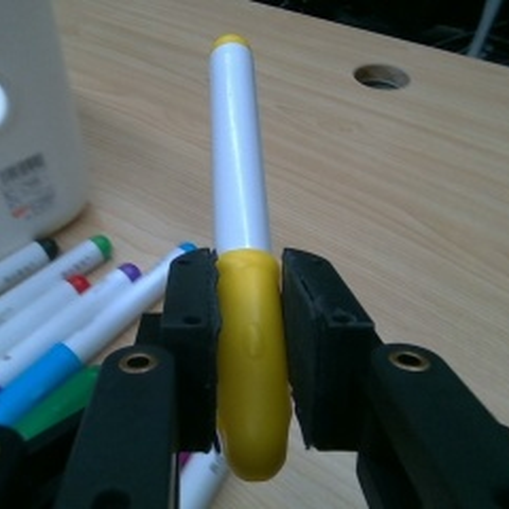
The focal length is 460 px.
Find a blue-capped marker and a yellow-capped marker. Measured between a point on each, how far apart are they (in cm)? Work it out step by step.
Blue-capped marker: at (68, 355), depth ~ 21.1 cm
Yellow-capped marker: at (255, 404), depth ~ 8.8 cm
Difference in the image plane ~ 7.5 cm
Depth difference = 21.1 - 8.8 = 12.3 cm
Straight-line distance = sqrt(difference in the image plane**2 + depth difference**2) = sqrt(7.5**2 + 12.3**2) = 14.4 cm
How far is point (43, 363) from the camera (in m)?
0.208
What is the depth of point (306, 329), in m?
0.081
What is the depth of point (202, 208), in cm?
29.8
